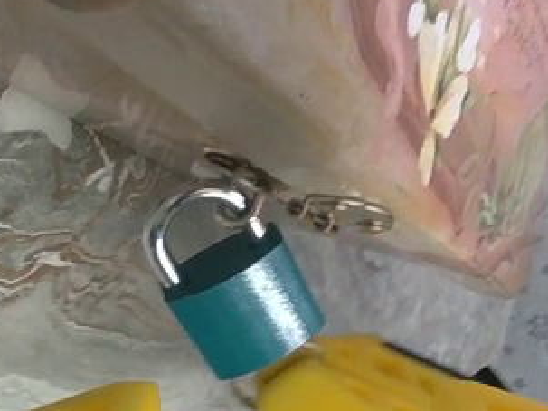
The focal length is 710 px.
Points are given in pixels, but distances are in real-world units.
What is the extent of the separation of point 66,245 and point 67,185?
0.01 meters

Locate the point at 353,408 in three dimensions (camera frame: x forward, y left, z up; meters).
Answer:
(0.145, -0.016, -0.040)

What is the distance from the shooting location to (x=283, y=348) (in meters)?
0.14

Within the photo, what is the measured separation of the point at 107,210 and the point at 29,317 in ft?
0.10

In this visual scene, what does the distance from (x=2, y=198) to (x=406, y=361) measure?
10.1 cm

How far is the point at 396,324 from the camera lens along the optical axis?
388 mm

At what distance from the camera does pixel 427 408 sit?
15.8 centimetres

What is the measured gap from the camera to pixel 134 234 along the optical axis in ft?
0.62

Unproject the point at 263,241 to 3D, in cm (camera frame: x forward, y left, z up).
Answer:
(13.6, 0.2, -0.7)

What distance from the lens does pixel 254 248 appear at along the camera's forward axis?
0.14 meters

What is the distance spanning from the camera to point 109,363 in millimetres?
194

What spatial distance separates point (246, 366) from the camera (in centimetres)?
13.9

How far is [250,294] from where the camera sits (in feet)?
0.43

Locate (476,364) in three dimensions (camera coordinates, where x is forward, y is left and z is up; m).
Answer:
(0.580, -0.164, -0.128)

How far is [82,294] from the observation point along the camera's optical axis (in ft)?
0.59
